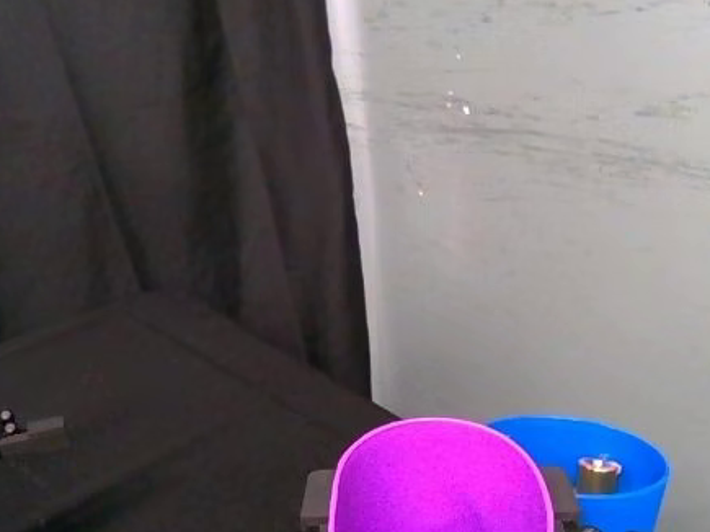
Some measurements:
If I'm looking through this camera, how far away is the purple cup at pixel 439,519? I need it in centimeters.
~16.7 centimeters.
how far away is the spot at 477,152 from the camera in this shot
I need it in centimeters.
~74.7 centimeters.
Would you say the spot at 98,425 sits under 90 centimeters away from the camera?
Yes.
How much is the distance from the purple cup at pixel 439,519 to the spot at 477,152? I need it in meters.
~0.625 meters.
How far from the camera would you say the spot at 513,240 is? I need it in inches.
~29.5 inches.
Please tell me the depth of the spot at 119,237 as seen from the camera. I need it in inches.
~31.0 inches.
